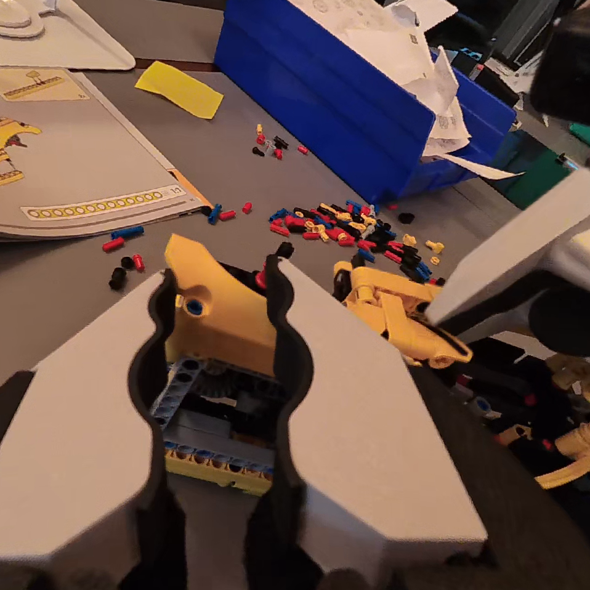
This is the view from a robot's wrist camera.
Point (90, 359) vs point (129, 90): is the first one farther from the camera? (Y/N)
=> N
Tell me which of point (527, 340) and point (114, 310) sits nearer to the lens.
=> point (114, 310)
